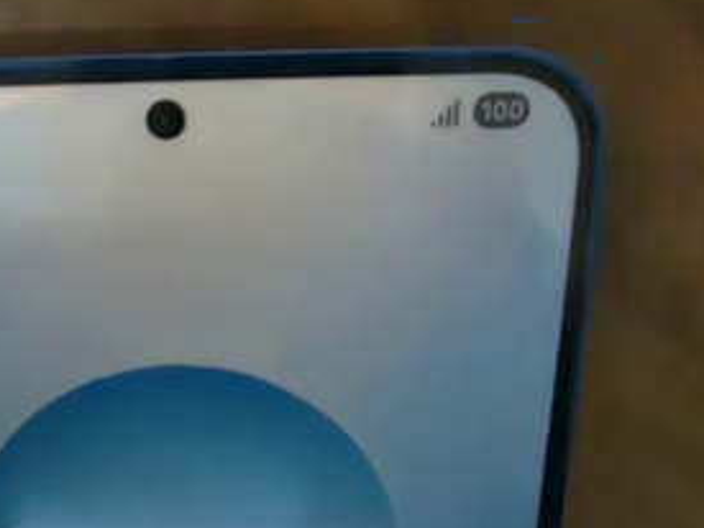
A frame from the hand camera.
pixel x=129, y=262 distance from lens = 0.076 m
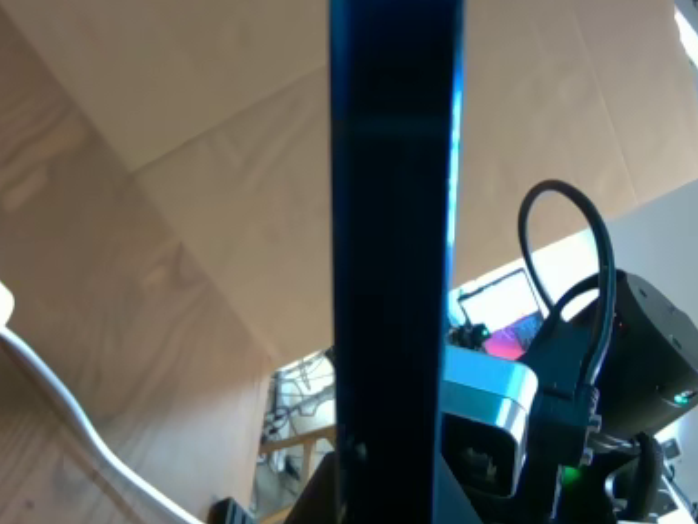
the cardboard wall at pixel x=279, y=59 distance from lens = 0.821 m
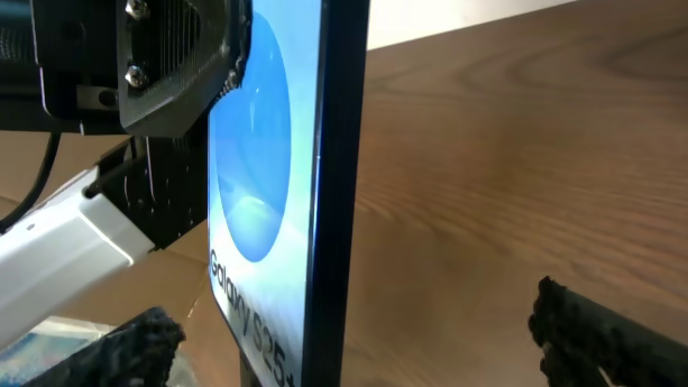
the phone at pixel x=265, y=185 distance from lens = 0.075 m
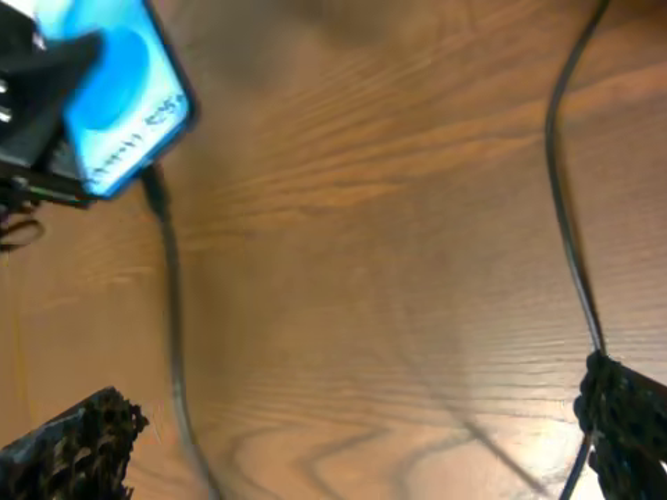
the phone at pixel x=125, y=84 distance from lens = 0.221 m
